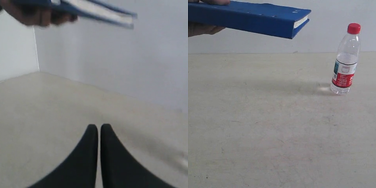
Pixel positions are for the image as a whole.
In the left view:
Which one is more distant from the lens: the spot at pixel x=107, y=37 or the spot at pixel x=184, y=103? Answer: the spot at pixel x=107, y=37
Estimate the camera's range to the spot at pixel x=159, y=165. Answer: 46.2 centimeters
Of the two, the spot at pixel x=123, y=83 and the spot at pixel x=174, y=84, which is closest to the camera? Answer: the spot at pixel x=174, y=84
